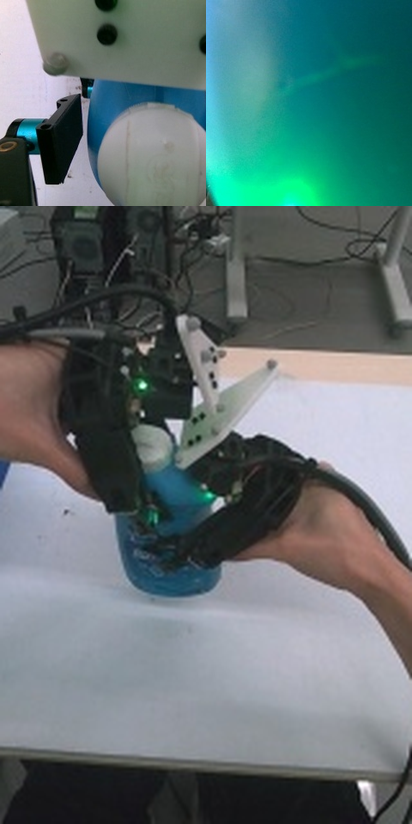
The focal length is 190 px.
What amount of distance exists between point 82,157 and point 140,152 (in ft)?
0.869

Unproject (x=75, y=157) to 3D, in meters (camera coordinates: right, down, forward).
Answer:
(-0.043, 0.089, 0.310)

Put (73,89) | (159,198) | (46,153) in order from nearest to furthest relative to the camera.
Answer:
1. (159,198)
2. (46,153)
3. (73,89)

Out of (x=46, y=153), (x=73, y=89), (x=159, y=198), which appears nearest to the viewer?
(x=159, y=198)

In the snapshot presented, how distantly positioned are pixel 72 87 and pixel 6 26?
0.481 ft

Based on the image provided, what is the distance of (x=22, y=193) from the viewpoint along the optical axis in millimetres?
51

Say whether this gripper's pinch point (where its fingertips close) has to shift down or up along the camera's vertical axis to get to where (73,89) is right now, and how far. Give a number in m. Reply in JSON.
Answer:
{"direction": "up", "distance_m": 0.029}

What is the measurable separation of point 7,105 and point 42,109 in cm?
6.0

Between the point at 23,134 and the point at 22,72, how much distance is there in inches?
10.18

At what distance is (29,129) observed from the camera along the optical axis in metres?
0.085

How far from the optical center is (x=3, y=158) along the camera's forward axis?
6.6 cm

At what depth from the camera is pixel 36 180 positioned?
0.323 meters

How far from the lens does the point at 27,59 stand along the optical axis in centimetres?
31.4

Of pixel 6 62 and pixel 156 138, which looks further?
pixel 6 62

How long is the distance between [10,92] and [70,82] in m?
0.100

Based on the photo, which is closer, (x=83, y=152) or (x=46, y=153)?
(x=46, y=153)

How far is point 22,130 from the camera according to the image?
85 mm

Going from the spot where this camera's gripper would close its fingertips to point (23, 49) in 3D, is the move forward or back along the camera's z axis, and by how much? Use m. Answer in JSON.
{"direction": "forward", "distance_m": 0.203}

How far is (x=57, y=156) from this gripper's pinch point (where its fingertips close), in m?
0.053

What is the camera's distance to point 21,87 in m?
0.318

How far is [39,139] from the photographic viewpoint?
0.263ft

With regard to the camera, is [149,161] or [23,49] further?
[23,49]

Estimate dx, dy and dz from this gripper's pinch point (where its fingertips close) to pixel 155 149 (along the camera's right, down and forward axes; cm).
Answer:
(-0.6, 0.7, -5.5)

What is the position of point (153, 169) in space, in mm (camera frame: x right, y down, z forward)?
(16, 20, 55)

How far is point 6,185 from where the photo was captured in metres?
0.054

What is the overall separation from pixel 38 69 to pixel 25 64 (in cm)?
2.3

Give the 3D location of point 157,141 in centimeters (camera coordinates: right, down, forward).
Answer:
(1.7, 1.2, 5.8)
